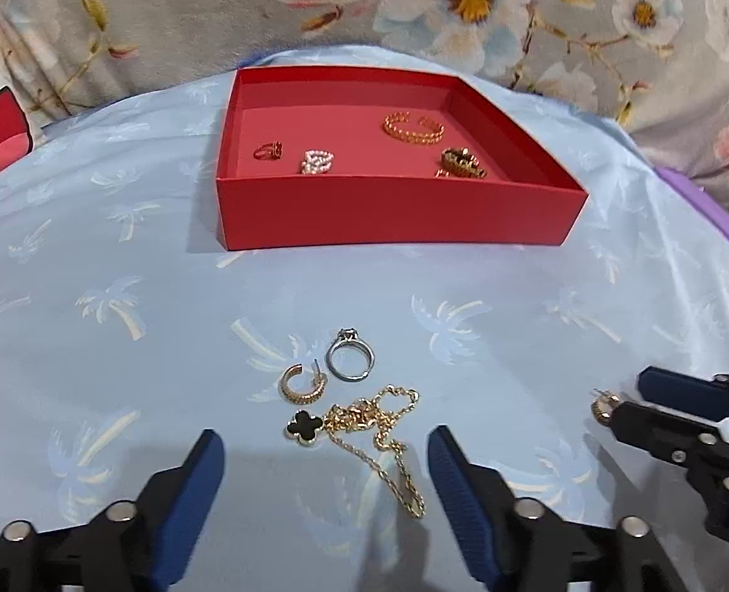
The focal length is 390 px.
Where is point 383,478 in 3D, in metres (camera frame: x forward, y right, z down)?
(0.128, 0.008, 0.065)

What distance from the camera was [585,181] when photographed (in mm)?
378

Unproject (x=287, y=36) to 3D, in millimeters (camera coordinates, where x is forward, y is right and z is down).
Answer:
(418, -88, -341)

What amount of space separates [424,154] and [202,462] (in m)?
0.314

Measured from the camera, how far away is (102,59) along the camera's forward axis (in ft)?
1.166

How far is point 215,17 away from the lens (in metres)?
0.370

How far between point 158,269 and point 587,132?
0.541 meters

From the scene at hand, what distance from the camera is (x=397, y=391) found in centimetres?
15.8

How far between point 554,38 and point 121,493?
0.682m

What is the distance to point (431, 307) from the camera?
200 millimetres

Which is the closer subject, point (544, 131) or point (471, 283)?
point (471, 283)

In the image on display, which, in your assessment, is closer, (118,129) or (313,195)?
(313,195)

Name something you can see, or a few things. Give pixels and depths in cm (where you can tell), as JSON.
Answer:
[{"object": "black clover", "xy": [304, 428], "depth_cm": 13.8}, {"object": "silver ring", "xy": [351, 355]}, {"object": "gold hoop earring", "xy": [304, 383]}, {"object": "red tray", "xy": [398, 217], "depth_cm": 22.5}]

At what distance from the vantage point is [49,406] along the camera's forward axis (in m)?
0.124

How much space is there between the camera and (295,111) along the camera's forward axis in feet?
1.221

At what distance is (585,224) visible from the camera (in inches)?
12.07

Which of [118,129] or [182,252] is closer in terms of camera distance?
[182,252]

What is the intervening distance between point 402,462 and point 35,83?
2.088ft
